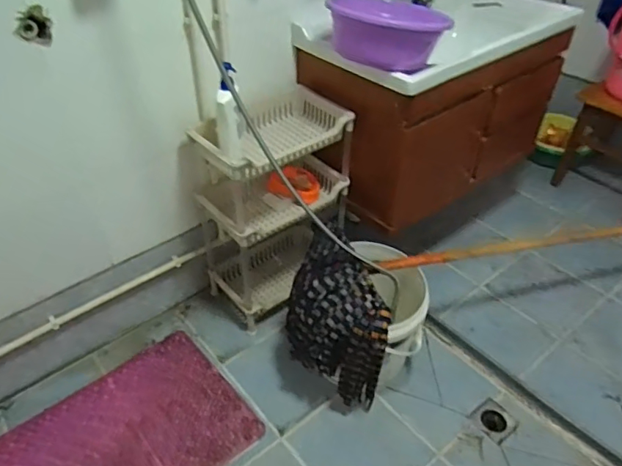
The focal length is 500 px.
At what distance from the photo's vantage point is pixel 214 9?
1.263m

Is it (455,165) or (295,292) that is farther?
(455,165)

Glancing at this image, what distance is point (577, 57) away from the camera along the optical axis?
2261 millimetres

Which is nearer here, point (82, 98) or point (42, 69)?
point (42, 69)

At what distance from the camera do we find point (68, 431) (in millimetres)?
1371

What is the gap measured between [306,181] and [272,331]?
499 millimetres

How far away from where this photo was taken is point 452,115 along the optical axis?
1438 mm

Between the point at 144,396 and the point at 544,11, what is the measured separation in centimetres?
168.8

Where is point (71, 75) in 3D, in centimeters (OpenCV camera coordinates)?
(-57.7, -38.1, 117.6)

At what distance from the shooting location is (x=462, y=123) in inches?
58.70

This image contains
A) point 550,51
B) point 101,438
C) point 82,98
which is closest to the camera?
point 82,98

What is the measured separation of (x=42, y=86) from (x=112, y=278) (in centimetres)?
59.9

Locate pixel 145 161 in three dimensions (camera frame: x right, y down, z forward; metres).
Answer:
(-0.474, -0.205, 1.414)

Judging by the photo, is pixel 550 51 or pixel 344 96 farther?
pixel 550 51

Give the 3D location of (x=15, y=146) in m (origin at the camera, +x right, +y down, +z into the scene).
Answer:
(-0.719, -0.212, 1.179)

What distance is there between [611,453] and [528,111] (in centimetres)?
103.0

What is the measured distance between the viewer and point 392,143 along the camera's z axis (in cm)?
138.1

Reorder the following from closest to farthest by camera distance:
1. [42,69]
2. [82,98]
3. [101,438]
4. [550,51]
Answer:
1. [42,69]
2. [82,98]
3. [101,438]
4. [550,51]

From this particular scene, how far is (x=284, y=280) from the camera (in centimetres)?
178.0

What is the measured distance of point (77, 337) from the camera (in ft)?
4.919

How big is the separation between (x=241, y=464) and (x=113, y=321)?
0.607m

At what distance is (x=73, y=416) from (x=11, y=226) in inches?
22.48

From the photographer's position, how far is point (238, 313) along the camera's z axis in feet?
5.532
